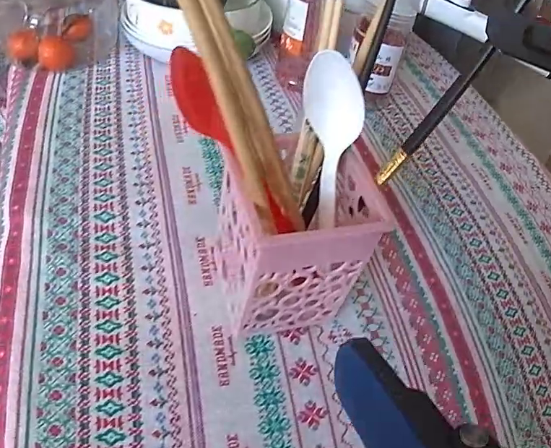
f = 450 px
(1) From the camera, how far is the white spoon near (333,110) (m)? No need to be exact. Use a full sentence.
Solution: The depth of the white spoon near (333,110) is 0.23 metres.
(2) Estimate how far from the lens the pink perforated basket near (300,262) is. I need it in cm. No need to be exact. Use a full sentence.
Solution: The distance between the lens and the pink perforated basket near (300,262) is 22 centimetres.
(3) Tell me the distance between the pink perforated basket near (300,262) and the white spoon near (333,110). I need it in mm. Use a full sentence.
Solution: distance from the pink perforated basket near (300,262) to the white spoon near (333,110) is roughly 79 millimetres
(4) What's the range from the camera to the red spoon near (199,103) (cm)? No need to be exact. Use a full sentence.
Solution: Along the camera's viewing axis, the red spoon near (199,103) is 19 centimetres out.
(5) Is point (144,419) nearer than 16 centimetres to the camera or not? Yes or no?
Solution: no
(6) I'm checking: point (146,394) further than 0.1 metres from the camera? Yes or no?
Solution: yes
